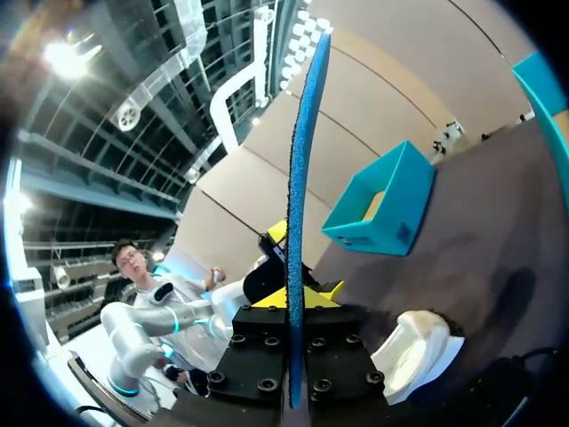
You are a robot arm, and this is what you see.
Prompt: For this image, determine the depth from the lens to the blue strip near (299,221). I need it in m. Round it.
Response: 0.08 metres.

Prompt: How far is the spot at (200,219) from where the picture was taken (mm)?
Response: 1646 millimetres.

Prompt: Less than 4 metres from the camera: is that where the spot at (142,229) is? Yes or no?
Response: No.

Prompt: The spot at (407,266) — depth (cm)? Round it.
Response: 38 centimetres.

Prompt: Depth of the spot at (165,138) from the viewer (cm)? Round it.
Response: 431 centimetres.

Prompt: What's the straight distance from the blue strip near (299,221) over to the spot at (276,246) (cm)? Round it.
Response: 22 centimetres.

